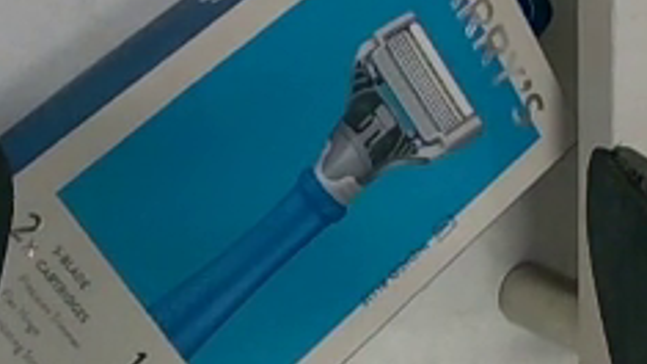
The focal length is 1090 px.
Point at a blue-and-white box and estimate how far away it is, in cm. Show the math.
Location: (243, 191)
Edges: (140, 33), (390, 315)
Size in pixels = √((390 − 140)² + (315 − 33)²) = 377 px
Actual size ≈ 11.5 cm
Distance from the camera = focal length × actual size ÷ size in pixels = 1090 × 11.5 ÷ 377 = 33.2 cm
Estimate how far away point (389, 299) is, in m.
0.333
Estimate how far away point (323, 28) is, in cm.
31.1
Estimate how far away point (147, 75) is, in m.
0.286
